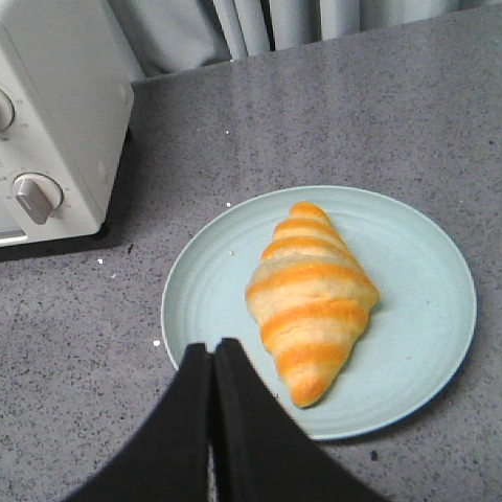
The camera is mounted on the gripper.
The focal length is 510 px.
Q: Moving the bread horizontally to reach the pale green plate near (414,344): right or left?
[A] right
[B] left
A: A
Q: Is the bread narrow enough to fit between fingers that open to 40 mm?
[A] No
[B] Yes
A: A
